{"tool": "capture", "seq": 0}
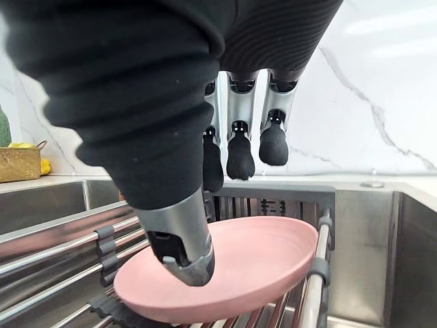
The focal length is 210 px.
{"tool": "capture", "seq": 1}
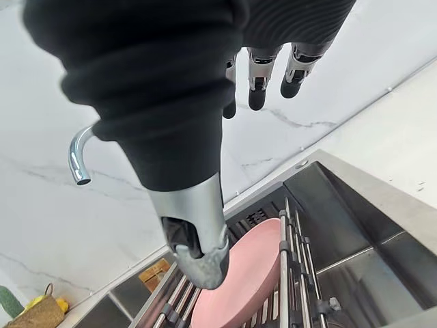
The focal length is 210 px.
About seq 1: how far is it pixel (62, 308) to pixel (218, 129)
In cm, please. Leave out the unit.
91.6

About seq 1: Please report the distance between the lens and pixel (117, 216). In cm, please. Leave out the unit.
58.6

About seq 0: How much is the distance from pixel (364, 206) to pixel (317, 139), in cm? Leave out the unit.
17.7

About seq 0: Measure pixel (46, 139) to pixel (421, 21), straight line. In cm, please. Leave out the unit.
107.1

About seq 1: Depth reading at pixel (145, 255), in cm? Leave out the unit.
61.1

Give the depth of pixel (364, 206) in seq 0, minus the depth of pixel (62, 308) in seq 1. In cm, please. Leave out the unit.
-40.2

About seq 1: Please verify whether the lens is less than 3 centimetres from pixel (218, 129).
nope

